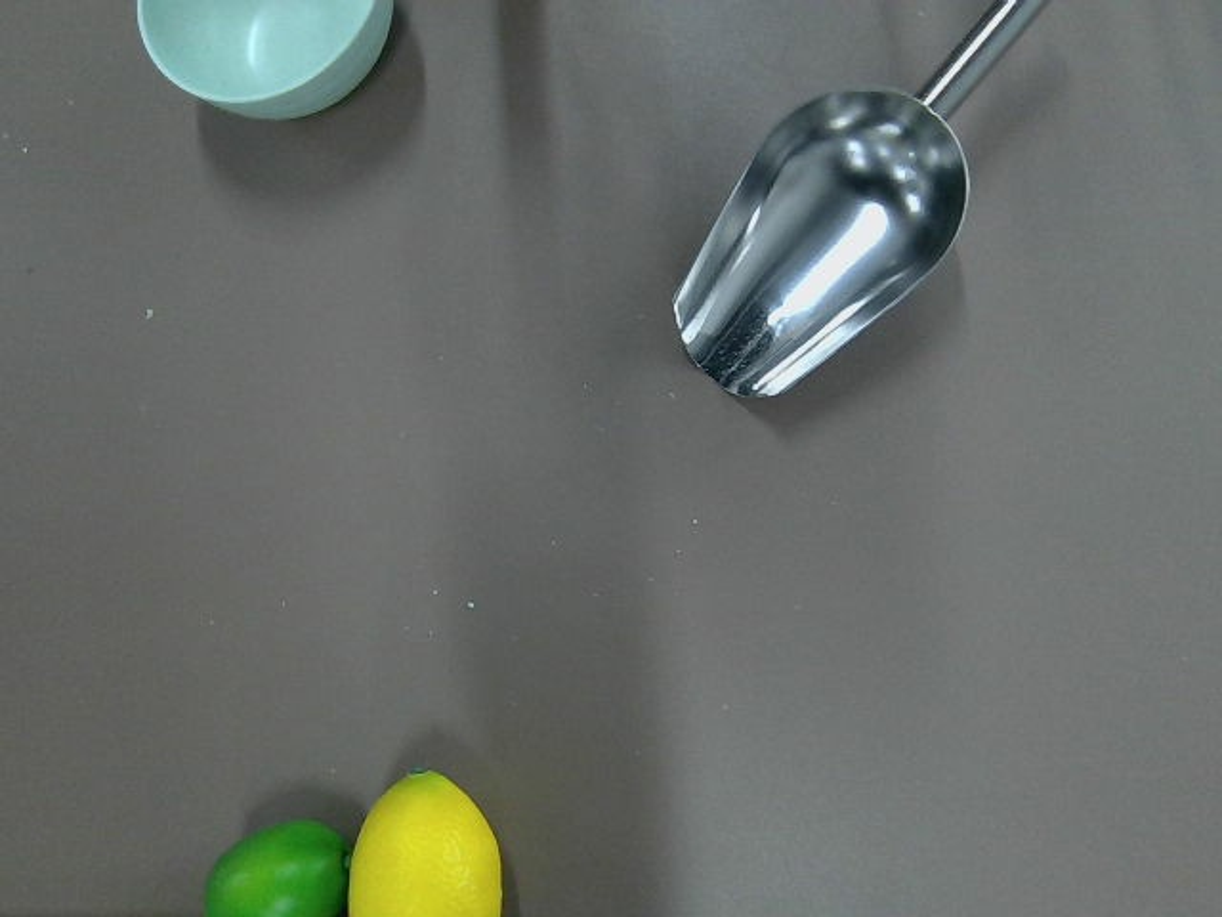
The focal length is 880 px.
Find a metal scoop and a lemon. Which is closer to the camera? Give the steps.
Metal scoop: at (846, 205), depth ≈ 41.3 cm
Lemon: at (426, 858), depth ≈ 37.3 cm
Compare the depths: 37.3 < 41.3
Closer to the camera: lemon
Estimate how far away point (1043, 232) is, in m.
0.420
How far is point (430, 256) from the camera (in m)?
0.470
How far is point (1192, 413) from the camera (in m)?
0.399
